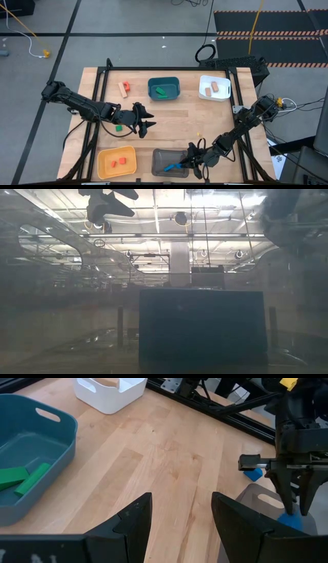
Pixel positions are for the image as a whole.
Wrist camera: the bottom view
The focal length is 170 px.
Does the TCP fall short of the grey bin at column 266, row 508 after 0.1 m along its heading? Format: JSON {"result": true}
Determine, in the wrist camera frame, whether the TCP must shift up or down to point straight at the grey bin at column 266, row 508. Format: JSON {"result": "down"}
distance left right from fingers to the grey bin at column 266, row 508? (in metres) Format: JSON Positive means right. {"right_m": 0.200}
